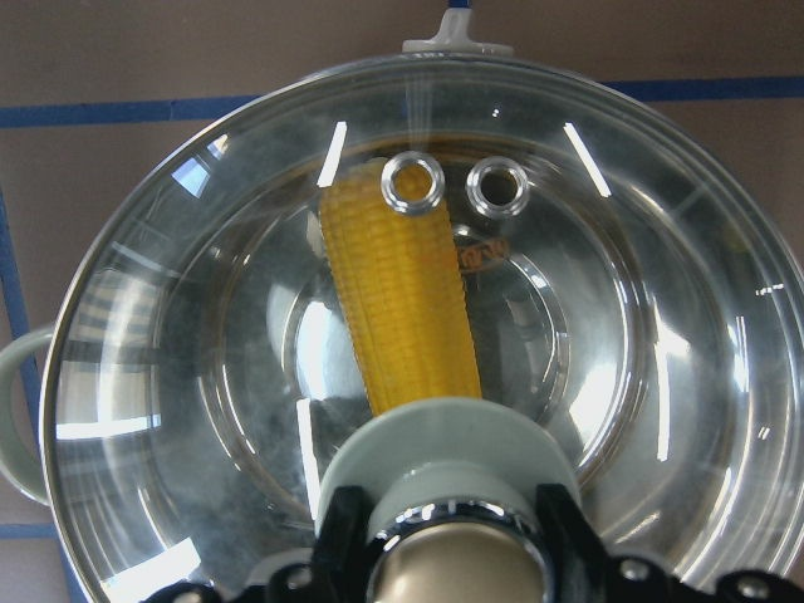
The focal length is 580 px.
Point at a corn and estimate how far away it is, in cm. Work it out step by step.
Position in the image: (403, 303)
Endpoints: (339, 299), (460, 271)
Size in the image = √((460 − 339)² + (299 − 271)²) = 124 px
True size ≈ 4.8 cm
Distance from the camera = focal length × true size / size in the image = 580 × 4.8 / 124 = 22.5 cm
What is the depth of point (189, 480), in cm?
21.9
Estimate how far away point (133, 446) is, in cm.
19.9
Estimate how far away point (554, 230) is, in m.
0.247
